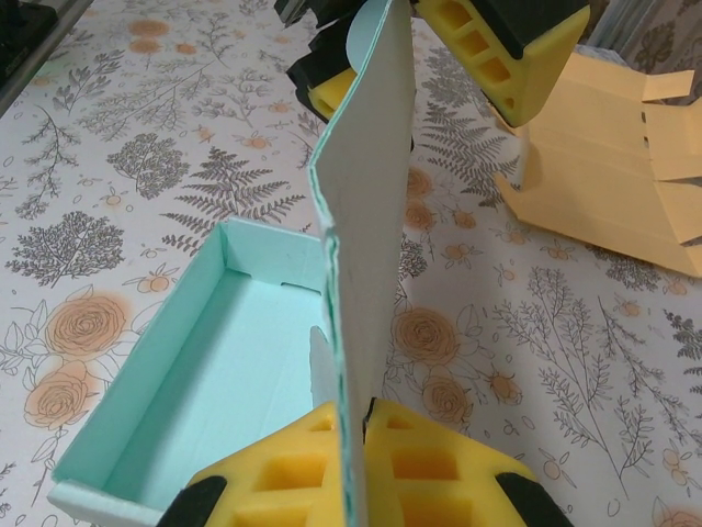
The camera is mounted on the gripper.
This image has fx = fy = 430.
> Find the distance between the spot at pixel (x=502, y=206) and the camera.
Maybe 36.0 centimeters.
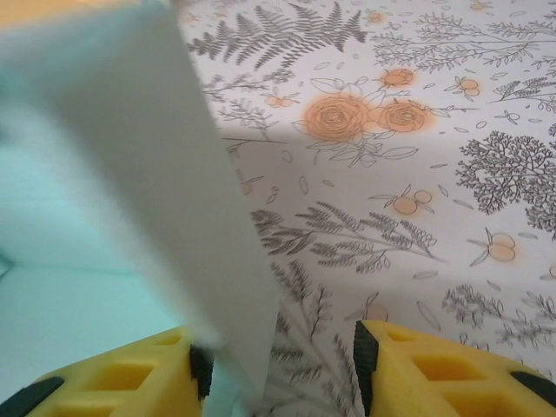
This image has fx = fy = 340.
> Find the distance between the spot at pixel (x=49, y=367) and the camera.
Maybe 14.7 centimeters.
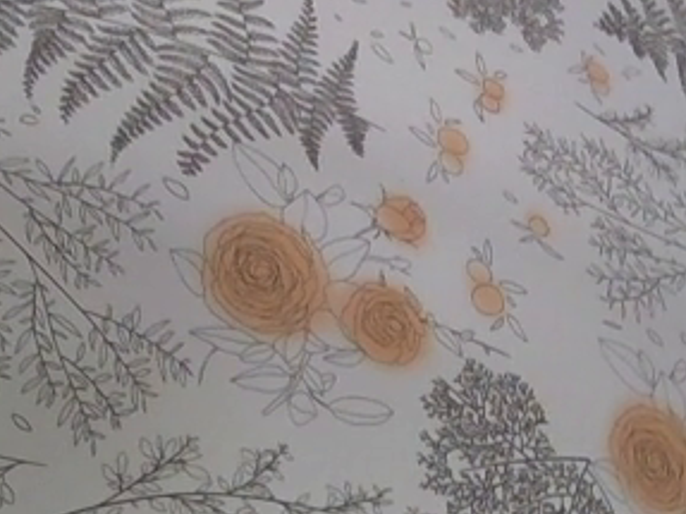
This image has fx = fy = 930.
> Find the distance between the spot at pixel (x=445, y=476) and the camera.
Maybe 27.5 centimeters.
